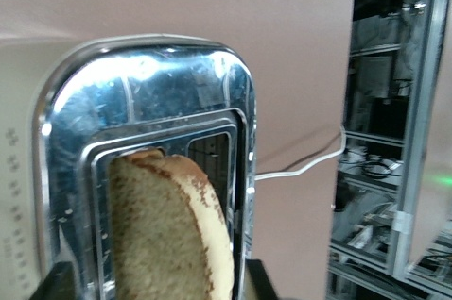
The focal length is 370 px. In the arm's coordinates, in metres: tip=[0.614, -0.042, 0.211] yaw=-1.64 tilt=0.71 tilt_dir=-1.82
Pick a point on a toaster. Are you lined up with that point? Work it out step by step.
Toaster: at (7, 167)
Where the gripper would land if lowered vertically: (121, 245)
Offset right in the image ≈ -0.039 m
Offset up in the image ≈ 0.040 m
Image right, in the arm's axes = (cos(yaw), sin(yaw)) = (cos(-1.64), sin(-1.64)) = (-0.069, -0.998)
Image up, in the arm's axes = (-sin(yaw), cos(yaw)) = (0.998, -0.069)
Move = offset right × image right + offset up × image up = -0.039 × (-0.069, -0.998) + 0.040 × (0.998, -0.069) = (0.043, 0.036) m
Target = tip + move = (0.614, -0.042) + (0.043, 0.036) = (0.657, -0.006) m
Distance to move = √(0.043² + 0.036²) = 0.056 m
Lined up (within 0.02 m)? 0.056 ≥ 0.02, so no
